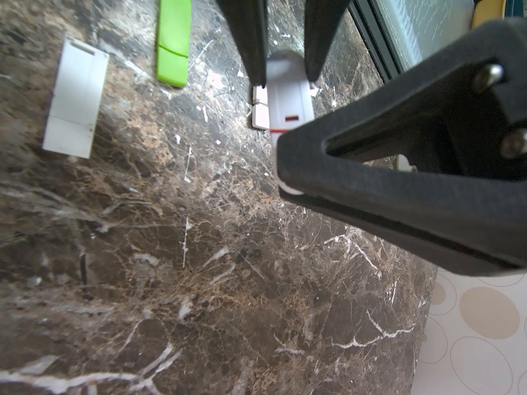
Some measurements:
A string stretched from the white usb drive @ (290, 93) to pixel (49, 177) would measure 134 millimetres.
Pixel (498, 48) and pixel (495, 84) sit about 11 millimetres from each other.
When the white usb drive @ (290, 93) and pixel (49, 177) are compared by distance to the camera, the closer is the white usb drive @ (290, 93).
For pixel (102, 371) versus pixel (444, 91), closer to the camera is pixel (444, 91).
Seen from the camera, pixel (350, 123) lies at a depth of 68 millimetres.
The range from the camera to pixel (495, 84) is 55 millimetres.
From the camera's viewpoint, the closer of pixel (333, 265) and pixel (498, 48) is pixel (498, 48).
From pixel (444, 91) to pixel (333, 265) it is 237 millimetres.
